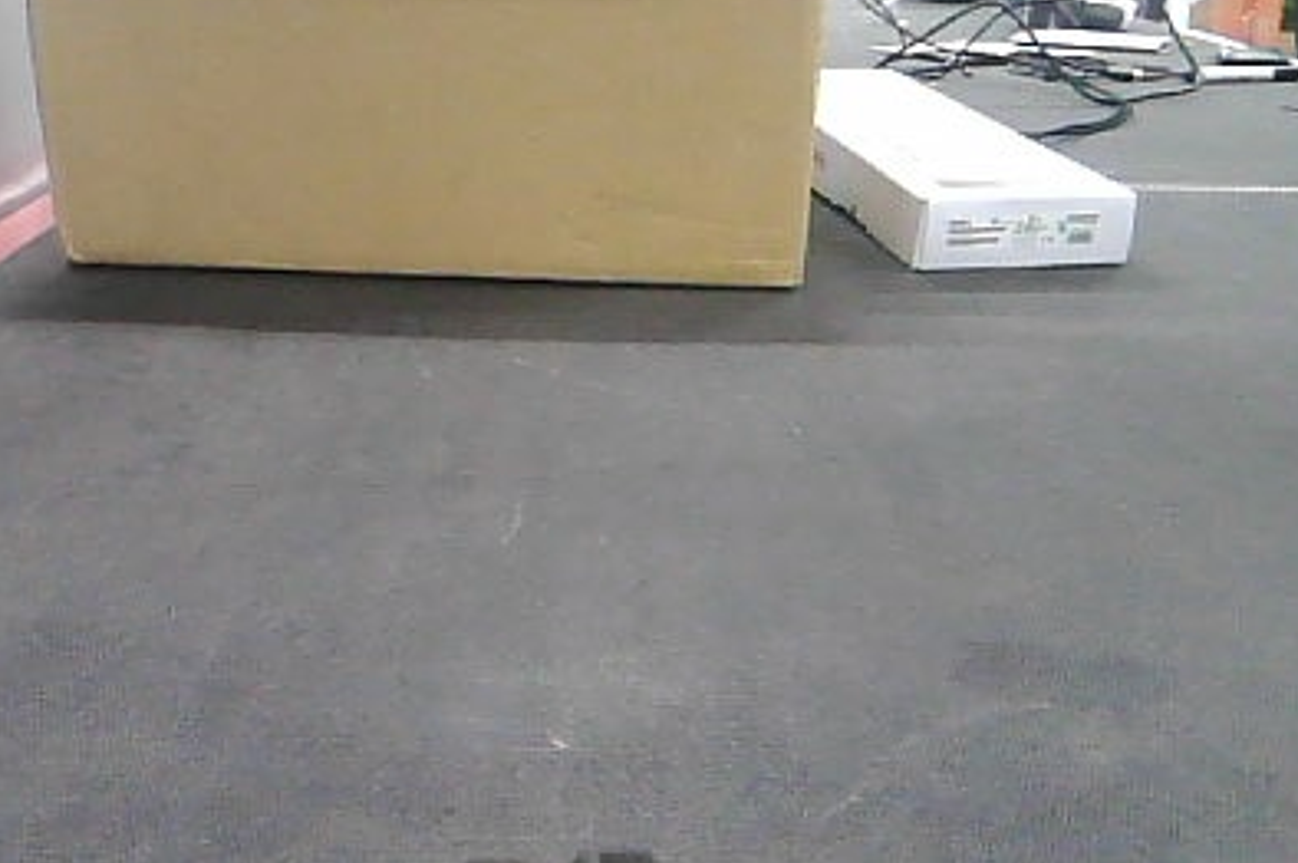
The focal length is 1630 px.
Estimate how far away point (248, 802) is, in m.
0.452
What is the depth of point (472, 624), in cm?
55.8
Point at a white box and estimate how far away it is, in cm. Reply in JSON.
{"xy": [947, 186], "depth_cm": 105.0}
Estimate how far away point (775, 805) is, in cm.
45.4
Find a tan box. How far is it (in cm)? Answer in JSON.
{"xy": [413, 57], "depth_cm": 93.8}
